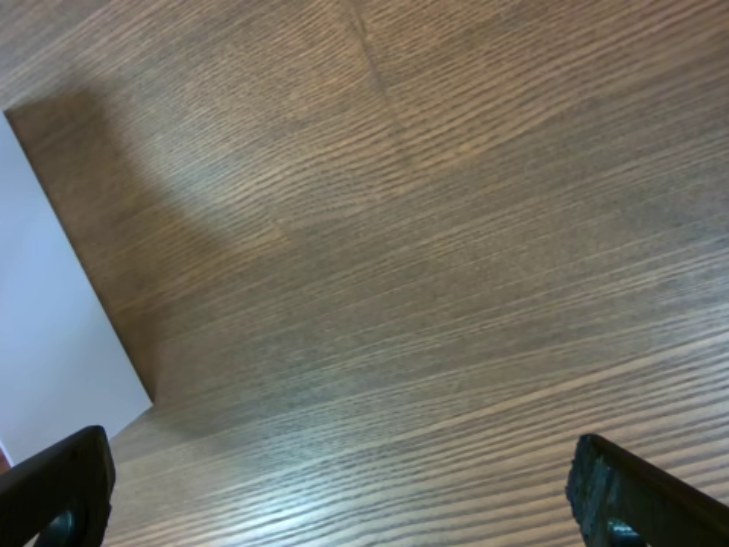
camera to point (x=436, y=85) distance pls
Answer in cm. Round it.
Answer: Approx. 23 centimeters
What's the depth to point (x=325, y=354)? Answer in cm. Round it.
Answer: Approx. 27 centimeters
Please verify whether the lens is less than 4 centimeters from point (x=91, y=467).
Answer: No
